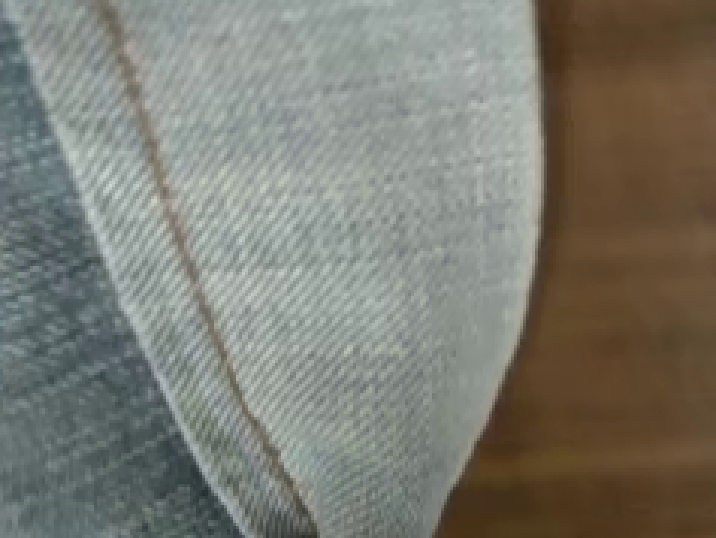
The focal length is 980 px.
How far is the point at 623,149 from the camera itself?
7.3cm

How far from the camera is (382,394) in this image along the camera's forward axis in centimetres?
8.1

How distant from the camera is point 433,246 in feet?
0.25

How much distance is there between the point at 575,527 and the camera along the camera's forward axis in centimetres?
9.1

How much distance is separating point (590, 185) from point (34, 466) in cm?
5.2

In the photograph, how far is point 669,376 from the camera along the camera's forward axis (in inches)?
3.25

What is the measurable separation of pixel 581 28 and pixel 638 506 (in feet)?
0.15

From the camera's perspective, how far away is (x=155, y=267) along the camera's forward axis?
0.08m

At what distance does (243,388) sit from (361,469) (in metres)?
0.01

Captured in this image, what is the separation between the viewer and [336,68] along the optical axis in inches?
2.81

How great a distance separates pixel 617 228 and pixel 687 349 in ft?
0.04

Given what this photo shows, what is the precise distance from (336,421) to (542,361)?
0.058 ft

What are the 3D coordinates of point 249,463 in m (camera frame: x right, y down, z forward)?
(-0.009, 0.016, 0.082)

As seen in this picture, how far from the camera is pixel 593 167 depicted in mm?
73

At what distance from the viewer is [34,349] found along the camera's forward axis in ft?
0.27

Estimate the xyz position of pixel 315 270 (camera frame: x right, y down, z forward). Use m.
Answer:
(-0.003, 0.000, 0.077)

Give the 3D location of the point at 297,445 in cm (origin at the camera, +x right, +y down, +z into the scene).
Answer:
(-0.5, 1.5, 8.1)
